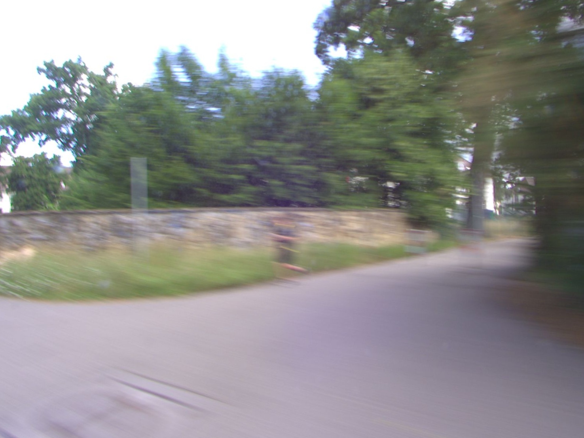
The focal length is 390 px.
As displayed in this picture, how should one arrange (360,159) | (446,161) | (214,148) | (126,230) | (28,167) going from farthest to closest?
(28,167)
(446,161)
(360,159)
(214,148)
(126,230)

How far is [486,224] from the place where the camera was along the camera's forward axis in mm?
26210

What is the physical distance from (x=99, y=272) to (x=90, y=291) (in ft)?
1.52

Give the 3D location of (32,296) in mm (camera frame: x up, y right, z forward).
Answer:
(-1528, -5312, 8061)

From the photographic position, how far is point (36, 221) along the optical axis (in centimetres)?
1309

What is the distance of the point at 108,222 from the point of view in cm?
1307

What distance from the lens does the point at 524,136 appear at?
17.0ft

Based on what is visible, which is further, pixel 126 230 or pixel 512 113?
pixel 126 230

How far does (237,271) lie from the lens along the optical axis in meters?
9.22

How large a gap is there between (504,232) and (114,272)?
3068 centimetres

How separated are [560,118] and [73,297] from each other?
8820mm

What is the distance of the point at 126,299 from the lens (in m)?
7.48

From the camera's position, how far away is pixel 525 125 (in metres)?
4.69

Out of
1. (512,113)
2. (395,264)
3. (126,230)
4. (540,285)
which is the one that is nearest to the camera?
(512,113)

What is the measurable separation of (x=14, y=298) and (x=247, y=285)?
185 inches

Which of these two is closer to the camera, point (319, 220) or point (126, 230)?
point (126, 230)

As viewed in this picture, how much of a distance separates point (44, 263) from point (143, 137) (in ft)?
22.3

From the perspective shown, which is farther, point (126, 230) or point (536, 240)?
point (126, 230)

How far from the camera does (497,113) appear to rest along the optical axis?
4729 mm

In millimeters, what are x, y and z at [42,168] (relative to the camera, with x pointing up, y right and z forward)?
(9867, -51087, 80837)

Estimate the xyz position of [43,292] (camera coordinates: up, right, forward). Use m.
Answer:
(-1.46, -5.13, 8.12)

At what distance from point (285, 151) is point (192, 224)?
4511 millimetres

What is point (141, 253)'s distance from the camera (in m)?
9.54
